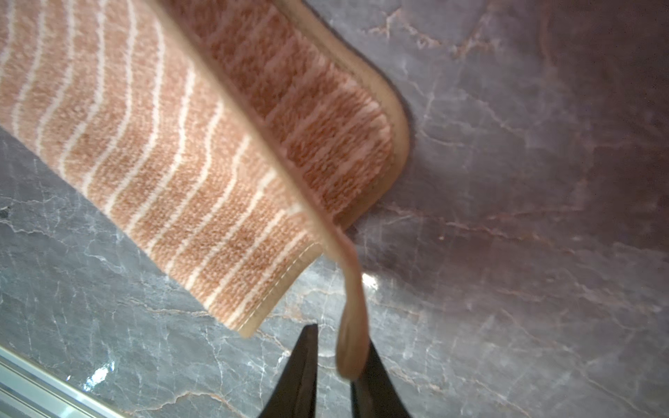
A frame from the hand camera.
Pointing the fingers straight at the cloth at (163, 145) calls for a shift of 3.1 in to the left and 2.5 in up.
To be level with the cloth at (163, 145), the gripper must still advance 1.8 in.
